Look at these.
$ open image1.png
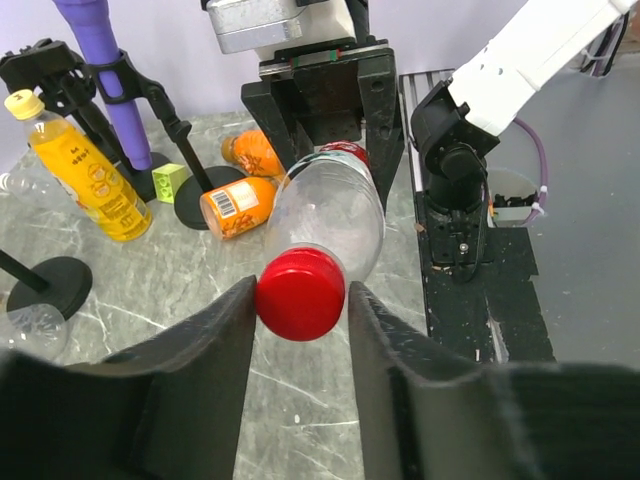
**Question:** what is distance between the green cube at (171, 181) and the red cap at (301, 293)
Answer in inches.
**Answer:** 19.7in

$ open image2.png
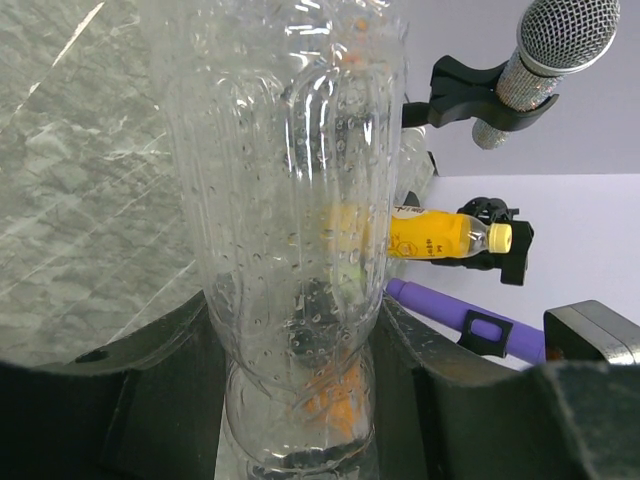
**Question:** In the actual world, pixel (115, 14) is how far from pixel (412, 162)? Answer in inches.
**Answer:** 19.8in

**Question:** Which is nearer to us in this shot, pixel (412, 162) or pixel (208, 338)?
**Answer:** pixel (208, 338)

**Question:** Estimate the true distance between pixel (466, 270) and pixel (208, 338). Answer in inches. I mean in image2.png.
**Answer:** 27.1in

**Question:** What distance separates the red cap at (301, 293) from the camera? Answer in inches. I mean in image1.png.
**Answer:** 5.2in

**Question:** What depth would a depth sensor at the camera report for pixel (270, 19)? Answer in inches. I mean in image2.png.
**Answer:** 3.3in

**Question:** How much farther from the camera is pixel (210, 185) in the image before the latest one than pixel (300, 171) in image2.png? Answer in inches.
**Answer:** 18.3in

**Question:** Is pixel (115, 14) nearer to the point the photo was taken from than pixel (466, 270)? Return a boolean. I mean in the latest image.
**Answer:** true

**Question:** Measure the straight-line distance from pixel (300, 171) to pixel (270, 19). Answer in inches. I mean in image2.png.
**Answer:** 1.3in

